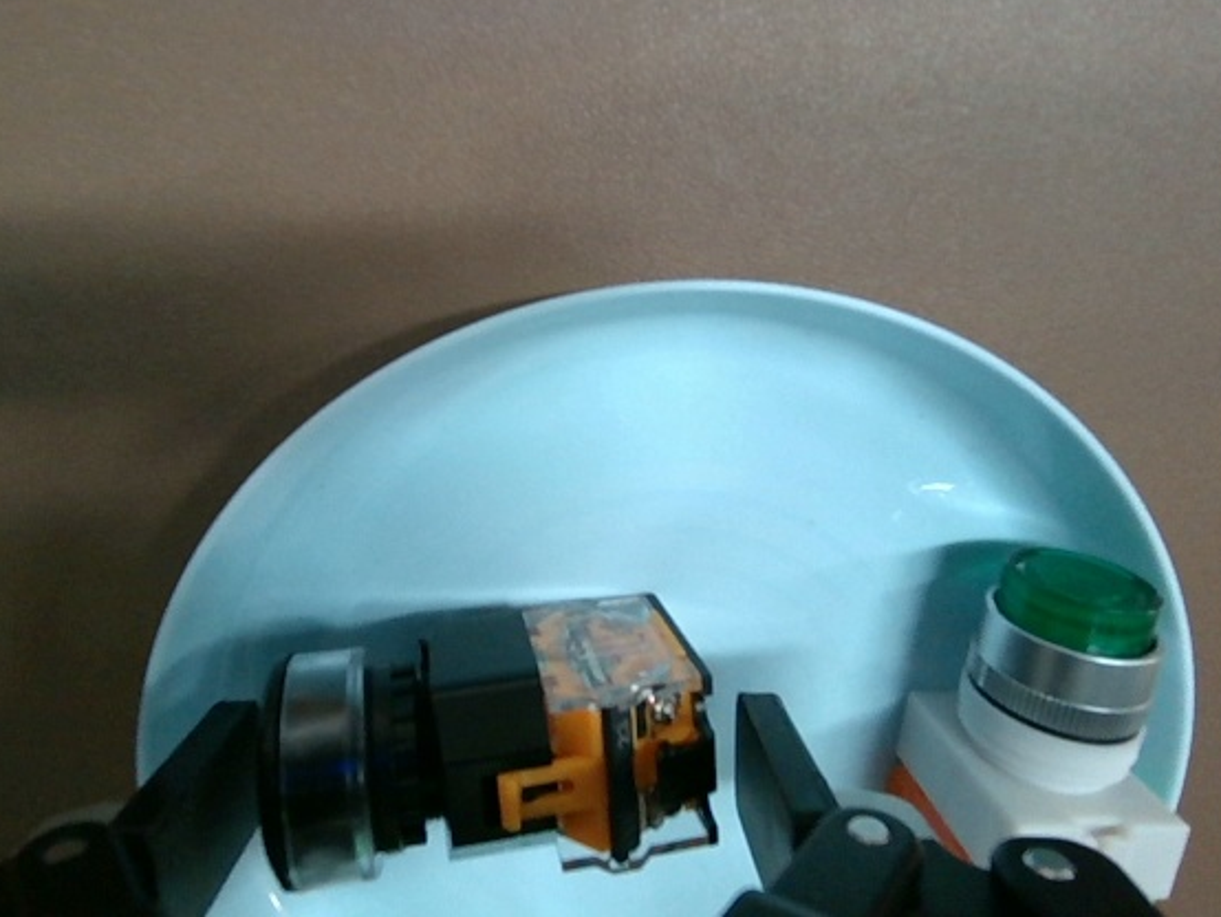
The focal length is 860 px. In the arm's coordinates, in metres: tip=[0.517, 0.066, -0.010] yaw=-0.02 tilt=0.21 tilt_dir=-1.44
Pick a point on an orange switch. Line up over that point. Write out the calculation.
Orange switch: at (525, 743)
Where the gripper would land: (502, 720)
Gap right in the image ≈ 0.006 m
Gap up in the image ≈ 0.022 m, ignoring height (the point only appears below the landing spot because of the viewpoint)
Image right, in the arm's axes = (cos(yaw), sin(yaw)) = (cos(-0.02), sin(-0.02)) = (1.000, -0.020)
Image up, in the arm's axes = (-sin(yaw), cos(yaw)) = (0.020, 1.000)
Move = gap right × image right + gap up × image up = 0.006 × (1.000, -0.020) + 0.022 × (0.020, 1.000) = (0.006, 0.022) m
Target = tip + move = (0.517, 0.066) + (0.006, 0.022) = (0.523, 0.088) m
Distance to move = √(0.006² + 0.022²) = 0.023 m
Lined up before the move (within 0.02 m)? 0.023 ≥ 0.02, so no
